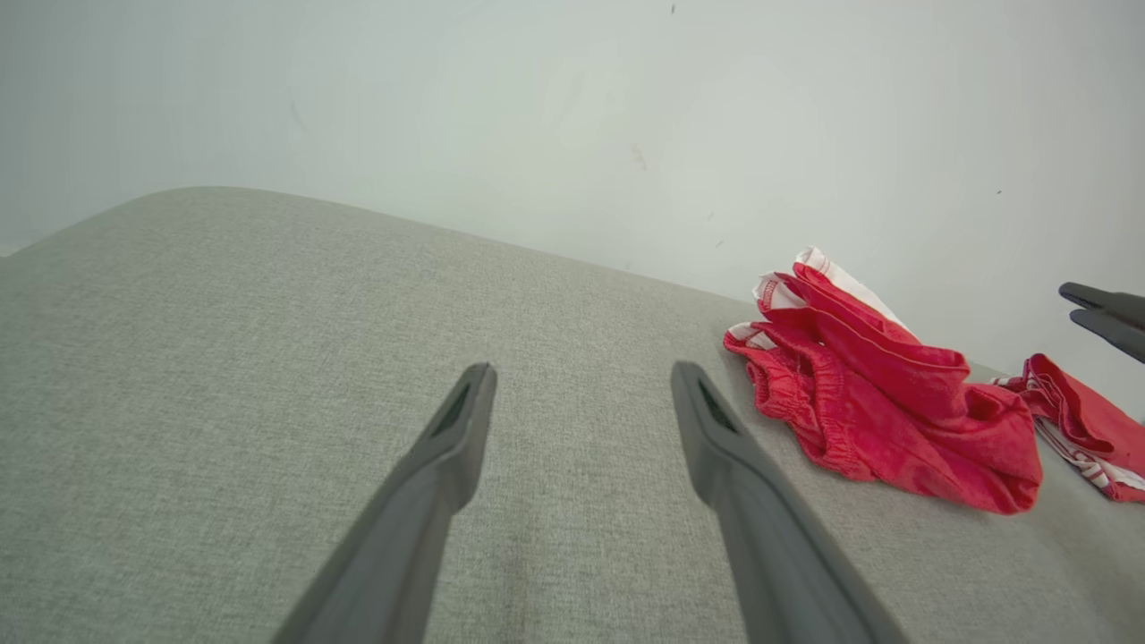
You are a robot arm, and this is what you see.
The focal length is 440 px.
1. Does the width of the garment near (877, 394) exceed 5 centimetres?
yes
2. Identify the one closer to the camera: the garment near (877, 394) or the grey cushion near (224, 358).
grey cushion
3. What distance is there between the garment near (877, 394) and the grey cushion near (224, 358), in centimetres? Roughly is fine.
35
